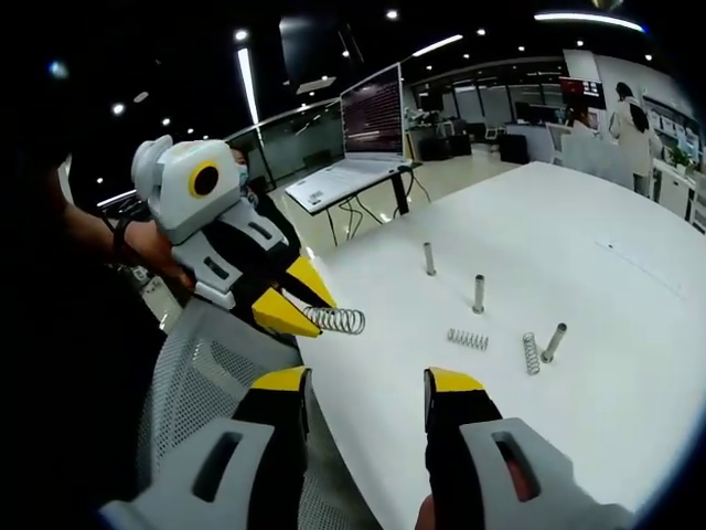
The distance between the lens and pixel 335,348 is thirty-one centimetres.
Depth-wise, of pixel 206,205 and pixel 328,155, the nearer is pixel 206,205.
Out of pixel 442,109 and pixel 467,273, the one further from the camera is pixel 442,109.
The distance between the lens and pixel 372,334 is thirty-two centimetres.
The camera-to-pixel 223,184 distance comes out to fifteen centimetres.
